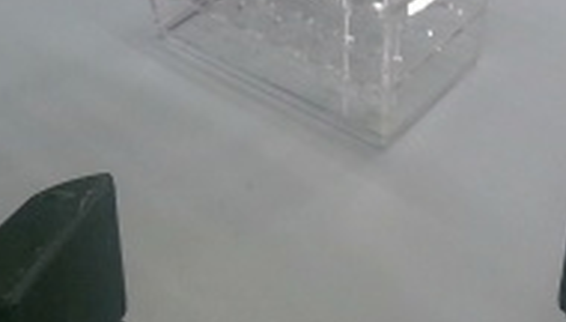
the point at (x=70, y=132) distance from lens: 314 mm
measured distance the point at (x=174, y=186) to the point at (x=242, y=320): 77 mm
the point at (x=174, y=186) depth (from camera): 284 mm
the point at (x=242, y=320) distance from lens: 232 mm
the point at (x=153, y=195) distance to camera: 281 mm
the point at (x=147, y=201) depth from viewpoint: 279 mm
viewer distance to the point at (x=207, y=183): 284 mm
